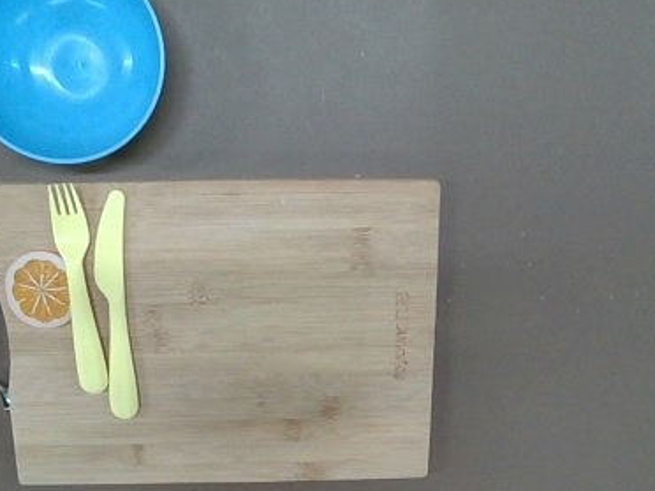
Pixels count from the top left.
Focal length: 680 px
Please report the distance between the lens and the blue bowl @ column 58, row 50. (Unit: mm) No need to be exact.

469

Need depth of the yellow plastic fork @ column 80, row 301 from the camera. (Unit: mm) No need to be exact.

490

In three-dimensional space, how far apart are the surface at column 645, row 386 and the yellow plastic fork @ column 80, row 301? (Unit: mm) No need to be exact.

451

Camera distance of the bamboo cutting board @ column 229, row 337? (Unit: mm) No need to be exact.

509

